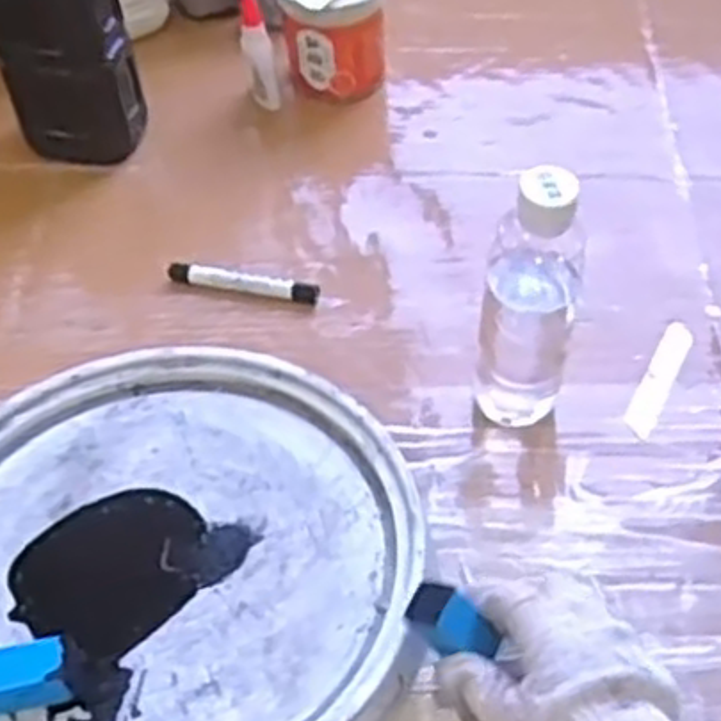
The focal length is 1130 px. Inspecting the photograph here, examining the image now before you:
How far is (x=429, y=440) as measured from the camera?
737mm

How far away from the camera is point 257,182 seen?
3.016ft

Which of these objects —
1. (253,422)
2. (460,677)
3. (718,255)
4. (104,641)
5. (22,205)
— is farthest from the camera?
(22,205)

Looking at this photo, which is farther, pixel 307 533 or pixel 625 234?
pixel 625 234

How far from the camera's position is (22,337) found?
2.653 feet

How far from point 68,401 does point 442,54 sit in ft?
1.651

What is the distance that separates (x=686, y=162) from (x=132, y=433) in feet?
1.631

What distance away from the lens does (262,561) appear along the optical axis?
64.7cm

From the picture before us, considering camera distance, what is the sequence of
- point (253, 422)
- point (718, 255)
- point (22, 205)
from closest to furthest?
point (253, 422) → point (718, 255) → point (22, 205)

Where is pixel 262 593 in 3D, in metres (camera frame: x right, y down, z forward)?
(-0.054, 0.130, 0.633)

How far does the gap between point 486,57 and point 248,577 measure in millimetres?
570

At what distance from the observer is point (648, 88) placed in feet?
3.157

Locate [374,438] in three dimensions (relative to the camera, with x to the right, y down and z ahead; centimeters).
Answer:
(0.9, 4.7, 68.2)

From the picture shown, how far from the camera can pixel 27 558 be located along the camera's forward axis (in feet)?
2.156

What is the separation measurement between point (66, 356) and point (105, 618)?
224mm

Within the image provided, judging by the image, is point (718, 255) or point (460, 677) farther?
point (718, 255)

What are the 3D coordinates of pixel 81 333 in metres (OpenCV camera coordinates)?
(-0.192, -0.018, 0.807)

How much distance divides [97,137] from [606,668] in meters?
0.575

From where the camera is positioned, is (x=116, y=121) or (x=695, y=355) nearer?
(x=695, y=355)

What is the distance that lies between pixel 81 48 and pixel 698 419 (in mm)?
510

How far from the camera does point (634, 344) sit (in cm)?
76.9

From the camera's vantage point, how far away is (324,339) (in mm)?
773

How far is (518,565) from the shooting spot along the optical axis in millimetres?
656
